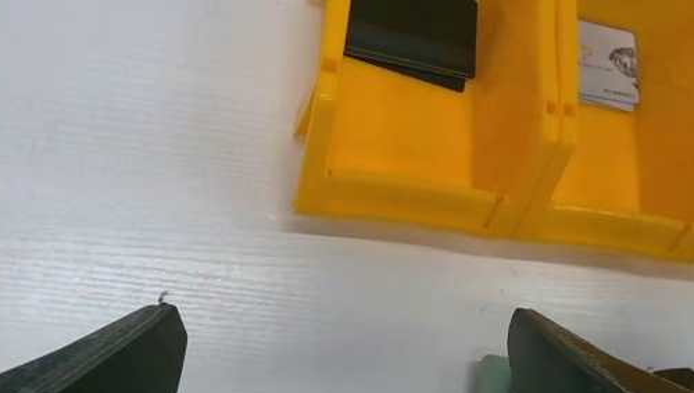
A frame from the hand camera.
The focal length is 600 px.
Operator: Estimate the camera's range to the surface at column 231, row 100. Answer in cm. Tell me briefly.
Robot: The depth is 34.0cm.
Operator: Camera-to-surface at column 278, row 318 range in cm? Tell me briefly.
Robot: It's 31.3cm away.
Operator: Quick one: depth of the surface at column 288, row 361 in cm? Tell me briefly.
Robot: It's about 30.7cm away.
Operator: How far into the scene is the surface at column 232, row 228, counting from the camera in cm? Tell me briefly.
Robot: Somewhere near 32.0cm.
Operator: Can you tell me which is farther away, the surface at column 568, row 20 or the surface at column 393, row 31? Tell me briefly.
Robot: That would be the surface at column 393, row 31.
